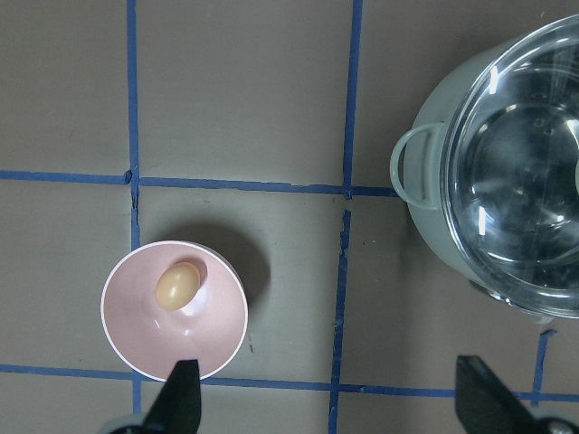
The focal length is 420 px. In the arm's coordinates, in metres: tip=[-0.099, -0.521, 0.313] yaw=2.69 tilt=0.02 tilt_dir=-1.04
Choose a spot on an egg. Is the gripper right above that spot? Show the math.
Egg: at (177, 284)
Spot straight below the gripper: (309, 240)
Offset right in the image: about -0.143 m
Offset up in the image: about -0.039 m
Image right, in the arm's axes = (cos(yaw), sin(yaw)) = (cos(2.69), sin(2.69)) = (-0.900, 0.436)
Image up, in the arm's axes = (-sin(yaw), cos(yaw)) = (-0.436, -0.900)
Move = offset right * image right + offset up * image up = -0.143 * (-0.900, 0.436) + (-0.039) * (-0.436, -0.900) = (0.146, -0.027) m
Goal = tip + move = (-0.099, -0.521) + (0.146, -0.027) = (0.047, -0.548) m
Distance to move = sqrt(0.146^2 + (-0.027)^2) = 0.148 m
Lined up (within 0.02 m)? 0.148 >= 0.02, so no
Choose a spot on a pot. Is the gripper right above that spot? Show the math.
Pot: at (425, 212)
Spot straight below the gripper: (309, 240)
Offset right in the image: about 0.105 m
Offset up in the image: about 0.039 m
Image right, in the arm's axes = (cos(yaw), sin(yaw)) = (cos(2.69), sin(2.69)) = (-0.900, 0.436)
Image up, in the arm's axes = (-sin(yaw), cos(yaw)) = (-0.436, -0.900)
Move = offset right * image right + offset up * image up = 0.105 * (-0.900, 0.436) + 0.039 * (-0.436, -0.900) = (-0.112, 0.011) m
Goal = tip + move = (-0.099, -0.521) + (-0.112, 0.011) = (-0.211, -0.510) m
Distance to move = sqrt((-0.112)^2 + 0.011^2) = 0.113 m
Lined up (within 0.02 m)? 0.113 >= 0.02, so no
